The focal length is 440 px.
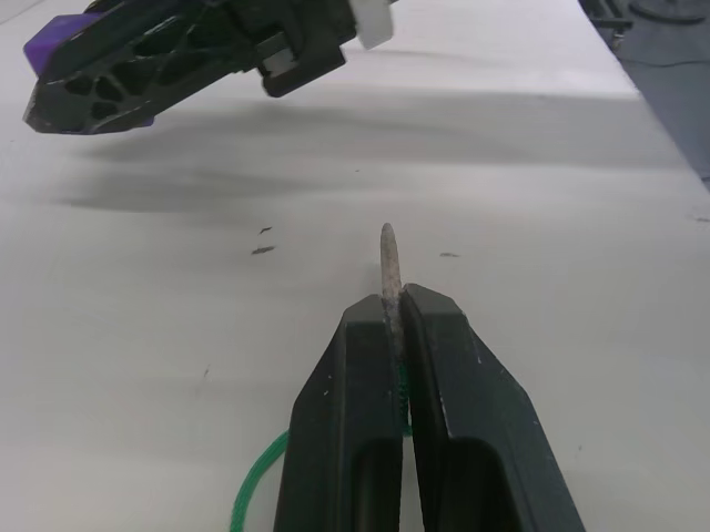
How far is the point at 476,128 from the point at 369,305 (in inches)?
5.73

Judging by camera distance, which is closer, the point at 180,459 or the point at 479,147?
the point at 180,459

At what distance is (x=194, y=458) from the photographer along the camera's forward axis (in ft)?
0.333

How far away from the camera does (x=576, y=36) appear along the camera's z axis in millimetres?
281

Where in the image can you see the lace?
(387, 266)

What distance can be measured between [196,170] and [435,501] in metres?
0.154

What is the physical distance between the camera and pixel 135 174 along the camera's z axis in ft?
0.574

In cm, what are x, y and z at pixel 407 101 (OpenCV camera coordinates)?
(2.6, -8.1, 21.7)

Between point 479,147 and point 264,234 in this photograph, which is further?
point 479,147

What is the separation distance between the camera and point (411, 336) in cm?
8.0

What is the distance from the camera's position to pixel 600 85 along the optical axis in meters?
0.234

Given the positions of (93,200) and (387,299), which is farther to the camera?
(93,200)

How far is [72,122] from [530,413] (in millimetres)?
149

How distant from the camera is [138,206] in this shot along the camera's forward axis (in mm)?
162

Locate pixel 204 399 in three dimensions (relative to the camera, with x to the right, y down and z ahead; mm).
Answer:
(-38, 34, 111)

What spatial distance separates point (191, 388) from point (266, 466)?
0.030 m

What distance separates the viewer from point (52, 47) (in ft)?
0.402

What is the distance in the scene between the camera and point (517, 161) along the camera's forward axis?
18.4cm
